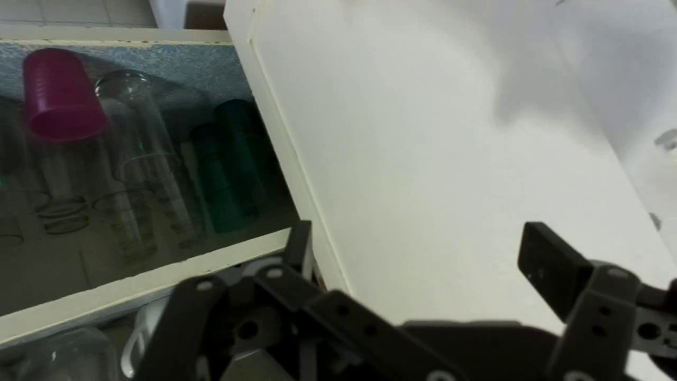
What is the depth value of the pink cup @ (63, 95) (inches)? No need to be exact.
Estimated at 17 in.
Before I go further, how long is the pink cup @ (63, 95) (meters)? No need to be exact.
It comes to about 0.10 m.
